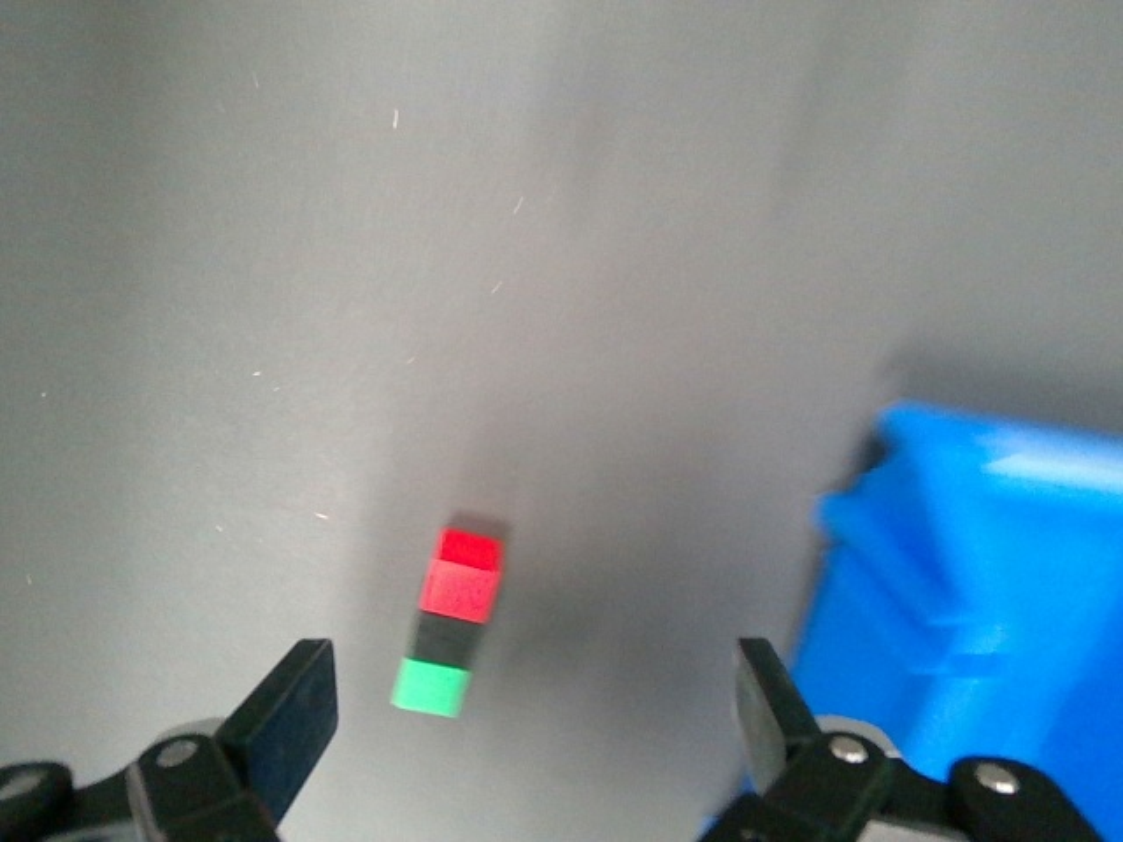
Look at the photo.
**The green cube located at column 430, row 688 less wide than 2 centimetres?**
nope

